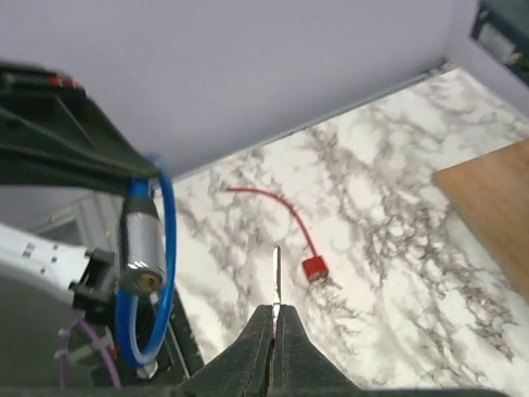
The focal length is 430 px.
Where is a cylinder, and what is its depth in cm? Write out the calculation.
Position in the image: (142, 252)
Edge pixels: (119, 246), (163, 246)
Size in the image = 163 - 119 = 44 px
Physical size ≈ 2.2 cm
Distance from the camera = focal length * physical size / size in the image = 430 * 2.2 / 44 = 21.5 cm
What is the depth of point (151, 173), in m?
0.27
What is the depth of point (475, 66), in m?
0.87
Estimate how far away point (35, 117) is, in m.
0.26
